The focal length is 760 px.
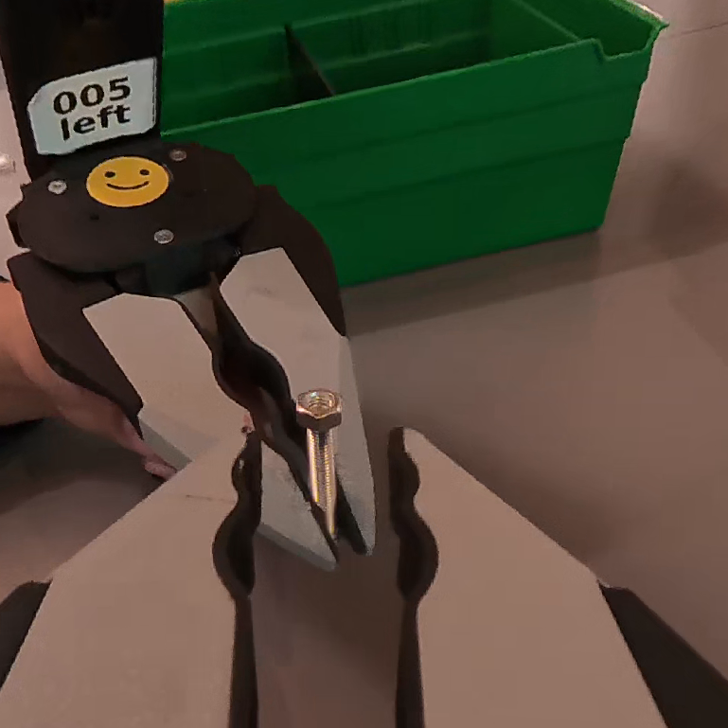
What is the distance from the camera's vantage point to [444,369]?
1.208 feet

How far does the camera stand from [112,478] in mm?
329

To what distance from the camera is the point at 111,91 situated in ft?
0.801

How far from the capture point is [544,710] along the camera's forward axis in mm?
73

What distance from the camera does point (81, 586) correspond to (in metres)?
0.089

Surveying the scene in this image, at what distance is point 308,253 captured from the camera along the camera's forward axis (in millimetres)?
243

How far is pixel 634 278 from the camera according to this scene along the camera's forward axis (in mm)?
413
